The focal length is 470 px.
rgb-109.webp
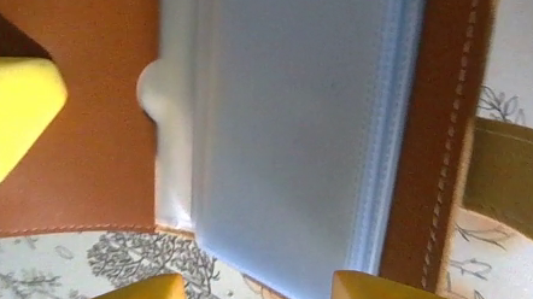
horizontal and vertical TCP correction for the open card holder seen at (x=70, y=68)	Left 59 millimeters; up 23 millimeters
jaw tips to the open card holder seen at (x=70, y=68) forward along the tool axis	73 millimeters
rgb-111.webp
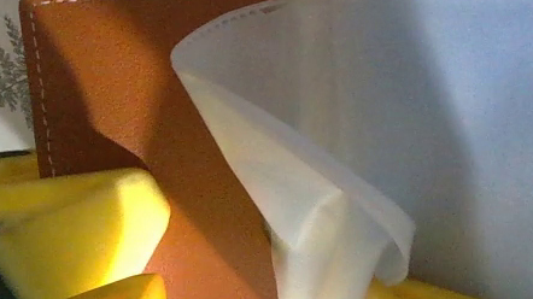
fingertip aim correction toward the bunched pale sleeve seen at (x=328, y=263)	Right 13 millimeters; up 8 millimeters
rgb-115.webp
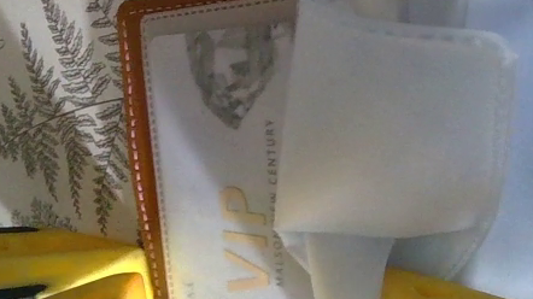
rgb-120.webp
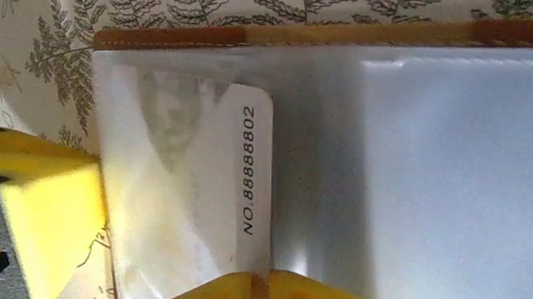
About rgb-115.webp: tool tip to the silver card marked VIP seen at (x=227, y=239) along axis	22 millimeters
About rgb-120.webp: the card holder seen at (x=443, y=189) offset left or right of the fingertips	Right 32 millimeters
